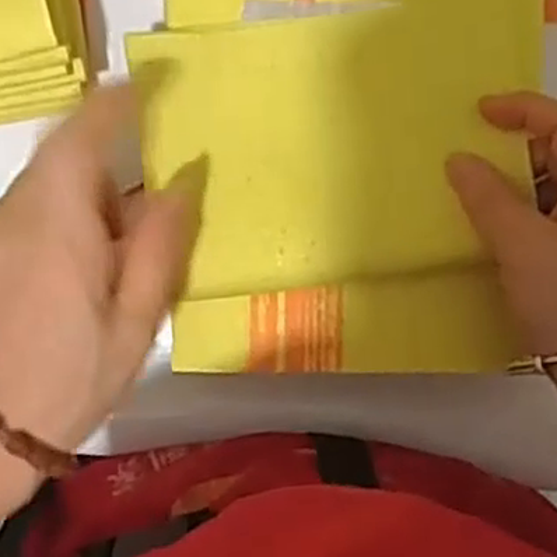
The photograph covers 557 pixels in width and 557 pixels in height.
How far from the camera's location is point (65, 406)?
316 mm

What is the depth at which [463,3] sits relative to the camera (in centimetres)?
40.7

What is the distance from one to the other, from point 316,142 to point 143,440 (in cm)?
17.3

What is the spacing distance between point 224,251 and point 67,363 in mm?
99

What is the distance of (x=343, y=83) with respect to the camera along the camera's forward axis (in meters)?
0.406

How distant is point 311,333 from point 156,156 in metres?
0.101

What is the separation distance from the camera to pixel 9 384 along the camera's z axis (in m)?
0.316

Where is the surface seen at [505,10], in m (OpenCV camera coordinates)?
(0.095, -0.111, 0.407)

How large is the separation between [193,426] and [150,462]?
3.6cm

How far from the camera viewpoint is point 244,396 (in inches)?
18.78

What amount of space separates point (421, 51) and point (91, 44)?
0.151 metres

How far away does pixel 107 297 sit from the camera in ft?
1.052

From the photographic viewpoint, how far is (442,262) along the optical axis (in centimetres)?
40.1

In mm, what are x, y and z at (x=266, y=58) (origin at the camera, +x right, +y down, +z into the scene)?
(-5, -91, 403)

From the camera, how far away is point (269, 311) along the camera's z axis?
0.416 metres

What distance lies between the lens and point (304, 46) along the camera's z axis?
405 mm

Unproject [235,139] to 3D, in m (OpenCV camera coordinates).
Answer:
(-0.018, -0.057, 0.398)
